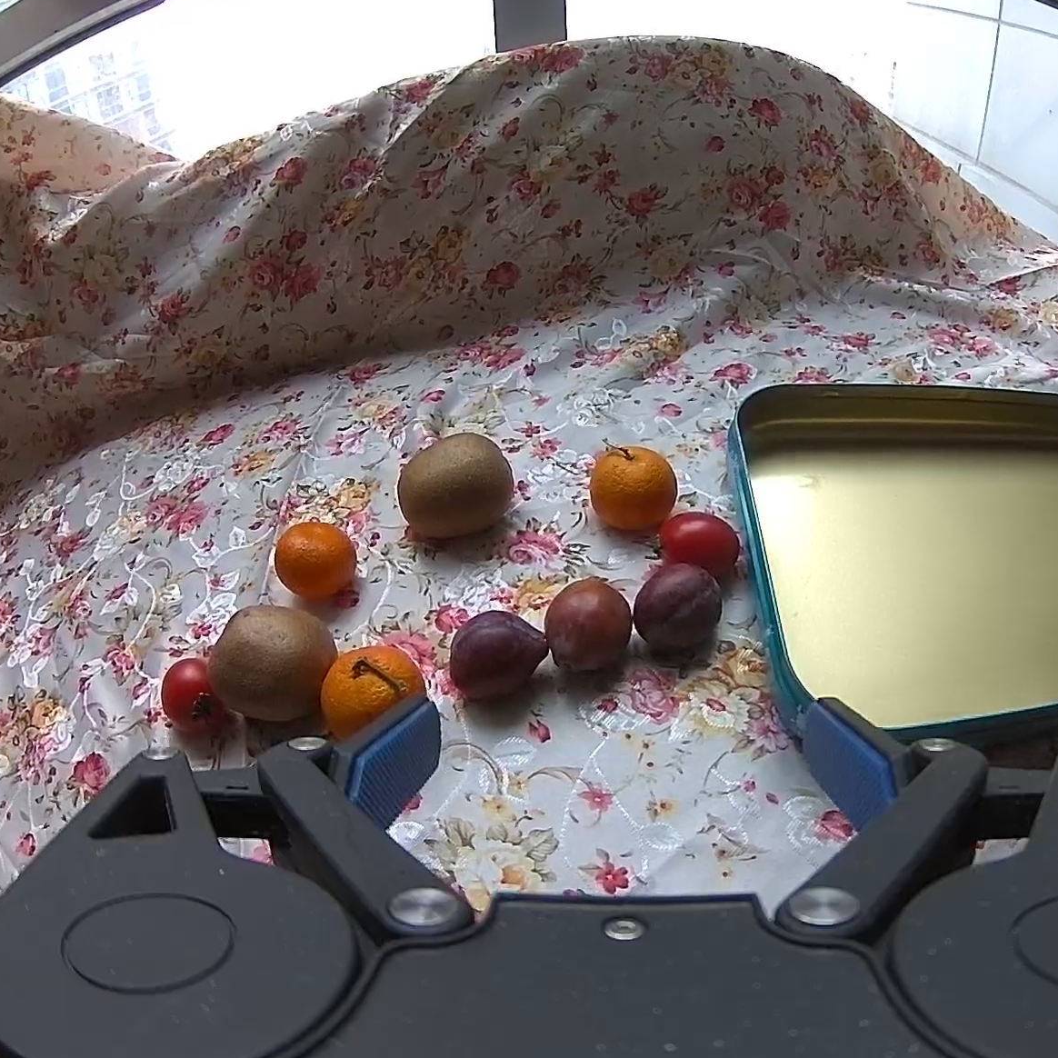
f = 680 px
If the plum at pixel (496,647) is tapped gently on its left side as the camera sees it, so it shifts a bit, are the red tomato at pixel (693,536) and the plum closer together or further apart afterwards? closer together
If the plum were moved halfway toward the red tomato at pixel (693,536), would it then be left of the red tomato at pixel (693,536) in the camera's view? yes
